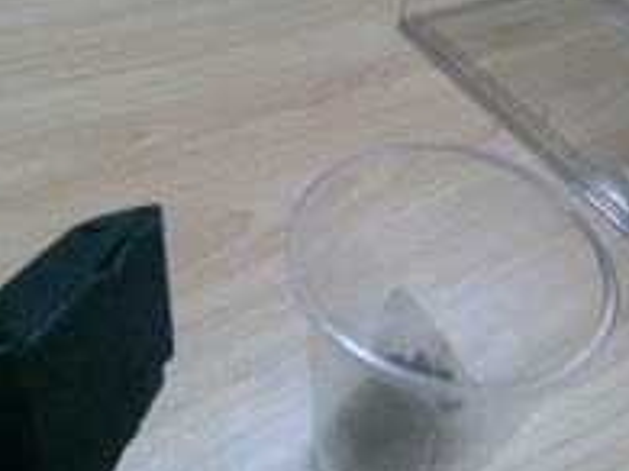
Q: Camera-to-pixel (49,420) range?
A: Roughly 7.1 centimeters from the viewpoint.
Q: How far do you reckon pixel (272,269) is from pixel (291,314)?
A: My estimate is 2.1 centimeters.
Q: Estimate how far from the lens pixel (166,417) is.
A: Close to 22.0 centimeters.
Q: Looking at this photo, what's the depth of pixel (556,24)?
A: Roughly 27.9 centimeters from the viewpoint.
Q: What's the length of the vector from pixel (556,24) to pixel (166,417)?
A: Estimated: 21.2 centimeters.
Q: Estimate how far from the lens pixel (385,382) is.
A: Roughly 13.3 centimeters.
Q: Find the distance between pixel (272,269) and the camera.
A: 26.1 centimeters, roughly.
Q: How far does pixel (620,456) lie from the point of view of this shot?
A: The camera is 22.0 centimeters from pixel (620,456).
